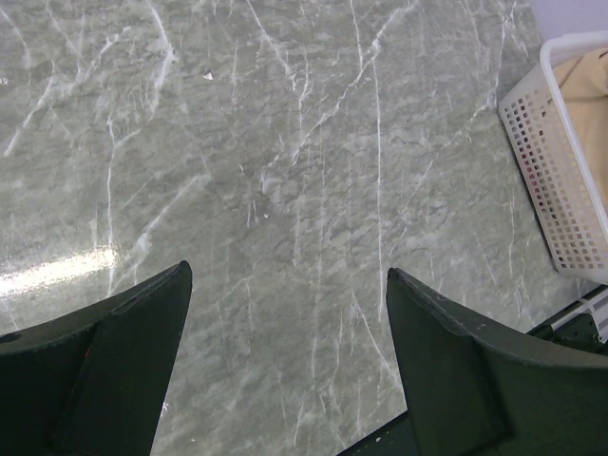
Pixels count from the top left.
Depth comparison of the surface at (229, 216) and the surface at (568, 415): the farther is the surface at (229, 216).
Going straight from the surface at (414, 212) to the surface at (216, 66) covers 29 centimeters.
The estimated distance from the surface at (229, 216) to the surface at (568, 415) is 34 centimeters.
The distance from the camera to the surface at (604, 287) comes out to 59 centimeters.
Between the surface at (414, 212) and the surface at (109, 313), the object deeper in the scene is the surface at (414, 212).
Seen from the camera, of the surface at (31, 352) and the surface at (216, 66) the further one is the surface at (216, 66).
